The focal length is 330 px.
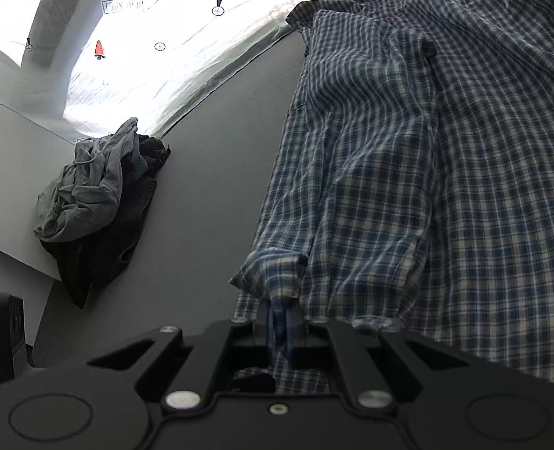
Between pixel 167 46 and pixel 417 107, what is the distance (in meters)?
0.71

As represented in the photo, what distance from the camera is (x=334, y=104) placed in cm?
29.3

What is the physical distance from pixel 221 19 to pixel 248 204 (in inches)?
20.19

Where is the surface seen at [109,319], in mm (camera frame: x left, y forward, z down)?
(329, 563, 185)

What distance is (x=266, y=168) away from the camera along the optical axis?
397 millimetres

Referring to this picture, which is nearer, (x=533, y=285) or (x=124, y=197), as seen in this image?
(x=533, y=285)

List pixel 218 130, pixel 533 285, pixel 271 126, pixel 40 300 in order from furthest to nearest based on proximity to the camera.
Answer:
pixel 40 300 > pixel 218 130 > pixel 271 126 > pixel 533 285

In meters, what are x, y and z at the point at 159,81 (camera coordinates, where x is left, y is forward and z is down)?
(0.328, 0.805, -0.399)

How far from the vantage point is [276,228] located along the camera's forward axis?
0.896 ft

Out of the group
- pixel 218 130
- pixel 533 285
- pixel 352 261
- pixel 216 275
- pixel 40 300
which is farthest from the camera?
pixel 40 300

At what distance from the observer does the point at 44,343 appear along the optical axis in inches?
27.30

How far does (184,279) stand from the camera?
411 millimetres

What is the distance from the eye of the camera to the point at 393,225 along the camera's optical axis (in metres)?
0.20

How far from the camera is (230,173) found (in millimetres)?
461

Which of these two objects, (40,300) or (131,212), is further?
(40,300)

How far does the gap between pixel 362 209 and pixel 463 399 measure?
168mm

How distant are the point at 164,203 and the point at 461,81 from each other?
1.791ft

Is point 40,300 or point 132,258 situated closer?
point 132,258

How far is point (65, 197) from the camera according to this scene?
1.982 feet

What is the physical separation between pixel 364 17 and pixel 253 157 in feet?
0.77

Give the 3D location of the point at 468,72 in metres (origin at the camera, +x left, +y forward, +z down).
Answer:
(-0.166, 0.227, -0.133)

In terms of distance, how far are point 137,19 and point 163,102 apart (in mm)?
284

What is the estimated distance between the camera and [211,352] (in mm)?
76
